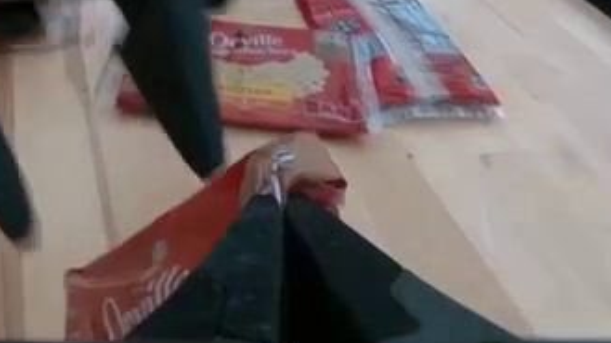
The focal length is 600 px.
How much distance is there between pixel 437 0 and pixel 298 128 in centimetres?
24.3

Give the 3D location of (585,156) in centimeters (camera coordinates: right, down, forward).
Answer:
(18.0, -1.1, 42.3)

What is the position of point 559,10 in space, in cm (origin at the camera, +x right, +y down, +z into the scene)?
(23.1, -15.0, 57.9)

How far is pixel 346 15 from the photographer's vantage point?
1.525 ft

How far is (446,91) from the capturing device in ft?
1.379

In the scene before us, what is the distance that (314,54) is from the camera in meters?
0.416

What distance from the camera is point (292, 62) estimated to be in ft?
1.332

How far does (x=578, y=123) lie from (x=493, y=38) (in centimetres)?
10.7

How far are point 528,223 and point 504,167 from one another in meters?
0.044

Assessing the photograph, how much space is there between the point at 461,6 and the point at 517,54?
0.249 ft

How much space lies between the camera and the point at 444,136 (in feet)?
1.338

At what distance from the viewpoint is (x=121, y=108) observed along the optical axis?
358mm

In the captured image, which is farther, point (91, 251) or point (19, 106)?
point (19, 106)

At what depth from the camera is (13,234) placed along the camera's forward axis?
133mm

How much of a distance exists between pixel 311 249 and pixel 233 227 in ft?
0.042

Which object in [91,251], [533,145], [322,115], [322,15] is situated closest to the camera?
[91,251]

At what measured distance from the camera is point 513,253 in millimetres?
346

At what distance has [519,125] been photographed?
0.433 meters

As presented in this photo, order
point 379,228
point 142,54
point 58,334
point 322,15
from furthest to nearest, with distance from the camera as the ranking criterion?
1. point 322,15
2. point 379,228
3. point 58,334
4. point 142,54

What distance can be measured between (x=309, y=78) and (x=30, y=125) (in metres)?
0.179

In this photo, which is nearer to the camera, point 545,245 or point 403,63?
point 545,245

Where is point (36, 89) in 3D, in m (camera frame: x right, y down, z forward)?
(-0.169, -0.051, 0.355)

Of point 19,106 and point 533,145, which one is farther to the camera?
point 533,145
